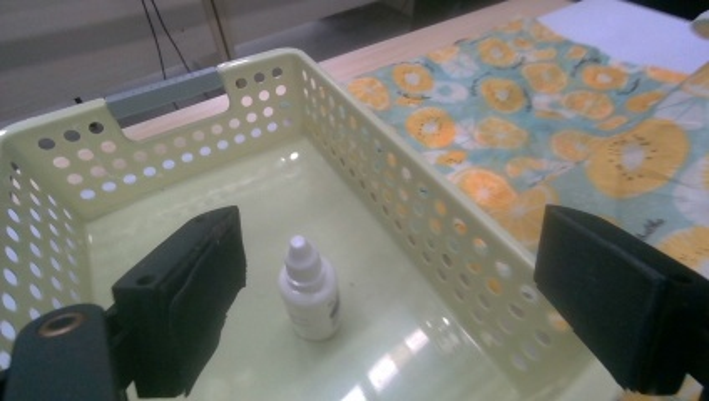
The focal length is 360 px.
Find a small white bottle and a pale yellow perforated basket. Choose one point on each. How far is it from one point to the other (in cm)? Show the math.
Small white bottle: pixel (308, 279), depth ~ 17.0 cm
Pale yellow perforated basket: pixel (453, 333), depth ~ 21.5 cm
Difference across the image ~ 9.1 cm
Depth difference = 21.5 - 17.0 = 4.5 cm
Total distance = sqrt(difference across the image**2 + depth difference**2) = sqrt(9.1**2 + 4.5**2) = 10.2 cm
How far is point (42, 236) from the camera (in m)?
0.213
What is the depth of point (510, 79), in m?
0.383
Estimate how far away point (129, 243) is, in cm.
26.2
